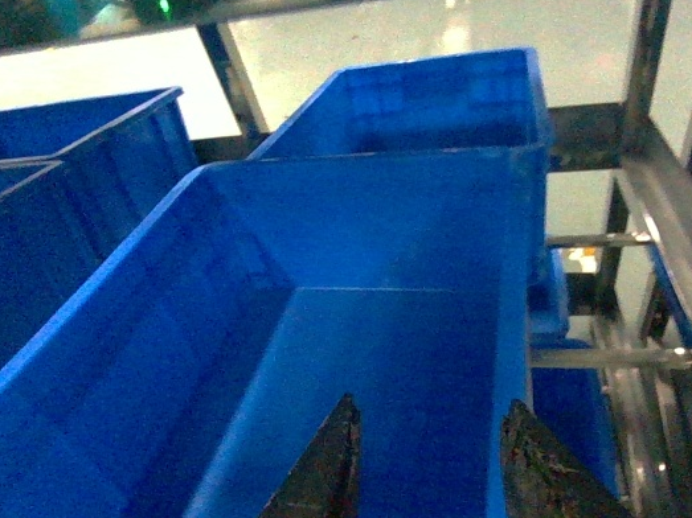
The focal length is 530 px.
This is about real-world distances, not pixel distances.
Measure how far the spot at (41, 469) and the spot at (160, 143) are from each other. 714 millimeters
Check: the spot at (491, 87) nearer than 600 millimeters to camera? No
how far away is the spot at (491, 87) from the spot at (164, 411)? 700 millimeters
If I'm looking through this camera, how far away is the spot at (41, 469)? 358 millimeters
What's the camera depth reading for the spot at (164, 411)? 478 millimeters
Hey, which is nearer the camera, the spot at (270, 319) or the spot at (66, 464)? The spot at (66, 464)
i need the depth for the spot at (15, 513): 339 millimeters
